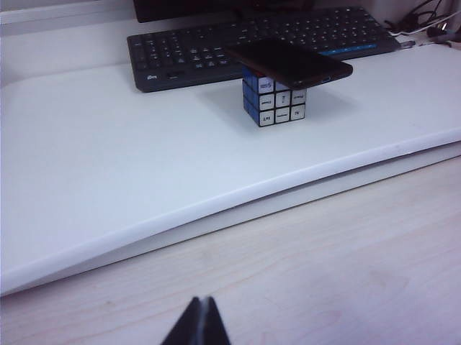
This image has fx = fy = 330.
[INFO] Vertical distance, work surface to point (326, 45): 2 centimeters
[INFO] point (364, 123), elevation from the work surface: 0 centimeters
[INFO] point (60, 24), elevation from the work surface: 7 centimeters
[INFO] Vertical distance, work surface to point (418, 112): 0 centimeters
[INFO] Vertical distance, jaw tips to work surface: 9 centimeters
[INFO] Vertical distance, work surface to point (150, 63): 3 centimeters
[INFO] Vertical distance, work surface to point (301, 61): 7 centimeters
